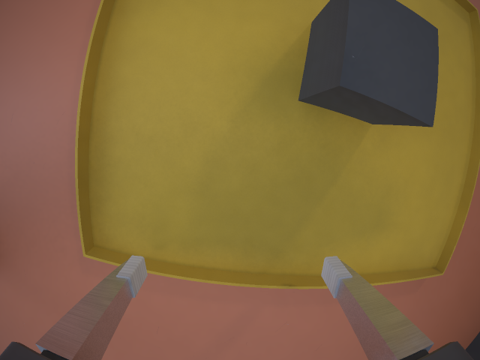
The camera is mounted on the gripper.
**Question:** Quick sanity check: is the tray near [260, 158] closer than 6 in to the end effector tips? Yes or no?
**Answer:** Yes

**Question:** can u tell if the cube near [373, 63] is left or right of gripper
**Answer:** For alignment with the cube near [373, 63], the direction of travel is right.

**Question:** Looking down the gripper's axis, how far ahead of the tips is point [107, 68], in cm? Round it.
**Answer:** The fingertips would draw even with point [107, 68] after a forward move of 2 cm.

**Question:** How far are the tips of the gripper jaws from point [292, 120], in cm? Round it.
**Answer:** Point [292, 120] is located 9 cm from the end effector's fingertips.

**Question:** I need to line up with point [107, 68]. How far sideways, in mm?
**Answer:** The lateral shift required before the jaws line up with point [107, 68] is 78 mm left.

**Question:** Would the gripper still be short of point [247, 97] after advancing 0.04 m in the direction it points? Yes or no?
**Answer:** No

